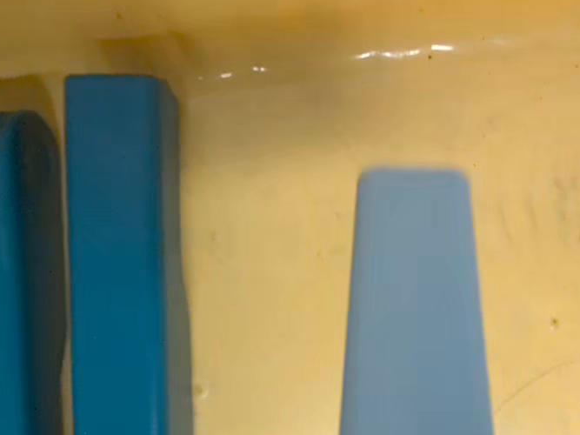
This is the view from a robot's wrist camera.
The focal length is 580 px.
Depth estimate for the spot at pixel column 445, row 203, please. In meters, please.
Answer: 0.109 meters
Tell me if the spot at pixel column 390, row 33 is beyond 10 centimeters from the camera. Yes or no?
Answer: yes
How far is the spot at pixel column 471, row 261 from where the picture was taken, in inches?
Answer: 4.1 inches
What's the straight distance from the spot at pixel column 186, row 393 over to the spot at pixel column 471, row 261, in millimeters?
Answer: 132 millimeters
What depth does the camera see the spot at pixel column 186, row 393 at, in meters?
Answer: 0.207 meters
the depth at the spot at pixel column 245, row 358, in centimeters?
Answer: 21.4 centimeters
